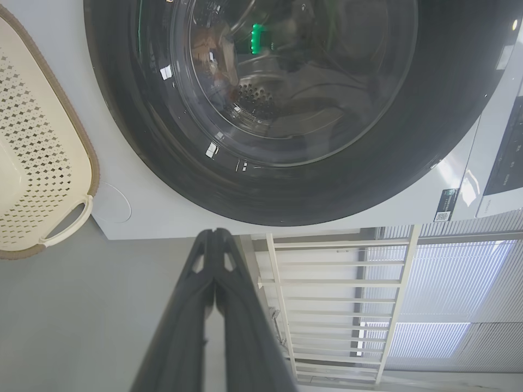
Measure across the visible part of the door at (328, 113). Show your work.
Real size ≈ 44.7 cm
Edges: (111, 113), (480, 113)
Size in pixels = 480 - 111 = 369 px
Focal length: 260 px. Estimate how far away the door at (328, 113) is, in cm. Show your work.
Distance = focal length * real size / size in pixels = 260 * 44.7 / 369 = 31.5 cm
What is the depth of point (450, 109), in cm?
29.0
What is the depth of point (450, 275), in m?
1.339
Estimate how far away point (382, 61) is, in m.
0.313
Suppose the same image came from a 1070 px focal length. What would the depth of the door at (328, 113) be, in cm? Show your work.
Distance = focal length * real size / size in pixels = 1070 * 44.7 / 369 = 129.6 cm
